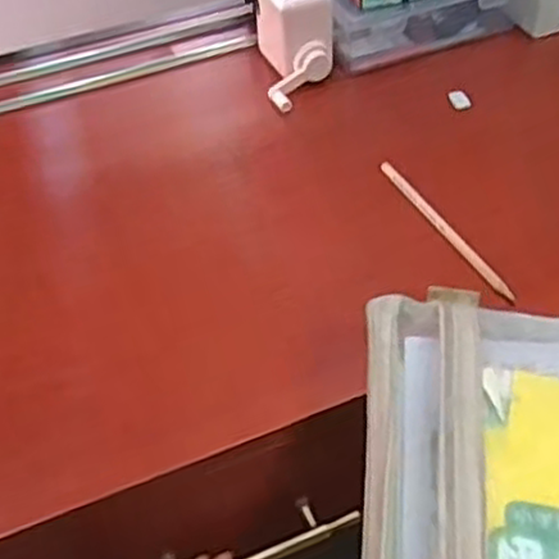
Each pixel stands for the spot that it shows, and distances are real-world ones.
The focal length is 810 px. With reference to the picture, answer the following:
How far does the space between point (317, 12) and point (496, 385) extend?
421 millimetres

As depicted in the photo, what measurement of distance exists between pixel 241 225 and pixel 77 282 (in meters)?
0.129

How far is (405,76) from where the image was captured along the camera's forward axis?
0.740m

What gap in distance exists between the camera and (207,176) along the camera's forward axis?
2.128ft

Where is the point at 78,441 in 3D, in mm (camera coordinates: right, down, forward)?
(-119, 96, 484)

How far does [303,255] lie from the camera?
0.592 m

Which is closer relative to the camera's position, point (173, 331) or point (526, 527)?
point (526, 527)

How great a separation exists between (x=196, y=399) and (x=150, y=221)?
16.4 cm

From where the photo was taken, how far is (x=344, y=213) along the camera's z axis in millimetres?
614

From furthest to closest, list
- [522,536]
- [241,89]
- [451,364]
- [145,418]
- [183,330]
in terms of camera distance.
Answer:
[241,89]
[183,330]
[145,418]
[451,364]
[522,536]

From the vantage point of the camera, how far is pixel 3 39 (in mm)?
1982

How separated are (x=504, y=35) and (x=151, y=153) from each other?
347 mm

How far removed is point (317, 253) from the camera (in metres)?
0.591

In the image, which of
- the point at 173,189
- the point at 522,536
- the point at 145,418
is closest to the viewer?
the point at 522,536

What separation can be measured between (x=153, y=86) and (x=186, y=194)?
0.436 feet

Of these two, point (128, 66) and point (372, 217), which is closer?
point (372, 217)

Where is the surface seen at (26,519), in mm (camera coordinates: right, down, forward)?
(-139, 132, 447)

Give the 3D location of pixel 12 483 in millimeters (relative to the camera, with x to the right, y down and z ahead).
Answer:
(-151, 115, 458)

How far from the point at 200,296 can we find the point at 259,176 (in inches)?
5.01

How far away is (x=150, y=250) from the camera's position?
598mm

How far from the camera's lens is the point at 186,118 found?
692 millimetres

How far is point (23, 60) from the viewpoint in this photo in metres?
0.764

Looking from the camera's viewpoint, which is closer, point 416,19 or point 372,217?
point 372,217
